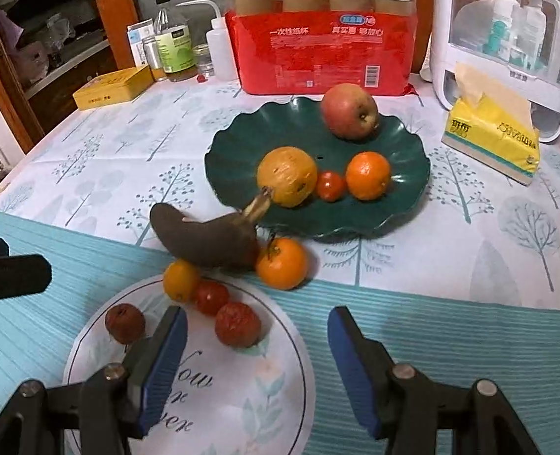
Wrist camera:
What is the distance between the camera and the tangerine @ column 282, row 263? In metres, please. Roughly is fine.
The depth of the tangerine @ column 282, row 263 is 0.22 metres.

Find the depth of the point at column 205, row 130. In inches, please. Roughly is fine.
The camera is separated from the point at column 205, row 130 by 16 inches.

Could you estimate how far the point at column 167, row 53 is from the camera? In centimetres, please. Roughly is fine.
The distance from the camera to the point at column 167, row 53 is 53 centimetres.

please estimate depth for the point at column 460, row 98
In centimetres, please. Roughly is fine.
From the lens, the point at column 460, row 98 is about 34 centimetres away.

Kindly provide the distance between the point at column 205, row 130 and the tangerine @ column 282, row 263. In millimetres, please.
The tangerine @ column 282, row 263 lies at a distance from the point at column 205, row 130 of about 278 millimetres.

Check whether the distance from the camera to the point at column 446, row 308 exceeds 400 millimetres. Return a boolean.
false

